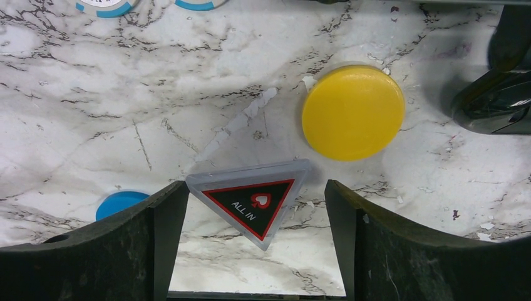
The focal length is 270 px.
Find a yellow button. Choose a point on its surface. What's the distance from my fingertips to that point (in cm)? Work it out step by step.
Where the fingertips would meet: at (257, 186), depth ≈ 14.9 cm
Yellow button: at (352, 110), depth ≈ 13.2 cm
Ahead = object depth - fingertip depth = 13.2 - 14.9 = -1.7 cm
Right of the fingertips ≈ 4.7 cm
Down from the fingertips ≈ -3.9 cm
Distance = sqrt(ahead^2 + right^2 + down^2) = sqrt((-1.7)^2 + 4.7^2 + (-3.9)^2) = 6.3 cm
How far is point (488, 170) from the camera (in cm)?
15.6
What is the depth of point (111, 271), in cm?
7.6
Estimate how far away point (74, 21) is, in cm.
11.8
